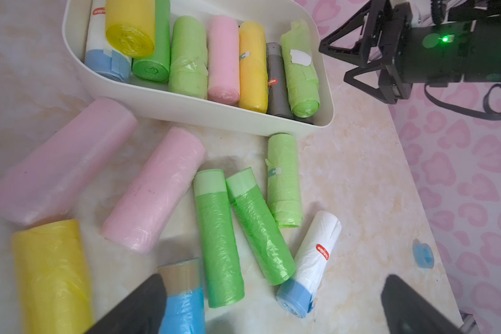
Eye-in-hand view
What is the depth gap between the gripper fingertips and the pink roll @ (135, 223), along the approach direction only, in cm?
10.5cm.
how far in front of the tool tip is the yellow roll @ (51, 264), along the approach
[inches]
2.5in.
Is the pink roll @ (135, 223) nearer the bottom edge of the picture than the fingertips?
No.
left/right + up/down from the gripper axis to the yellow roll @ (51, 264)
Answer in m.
0.181m to the left; 0.065m down.
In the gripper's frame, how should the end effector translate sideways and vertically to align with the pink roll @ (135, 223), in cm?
13.4cm to the left; 6.1cm down.
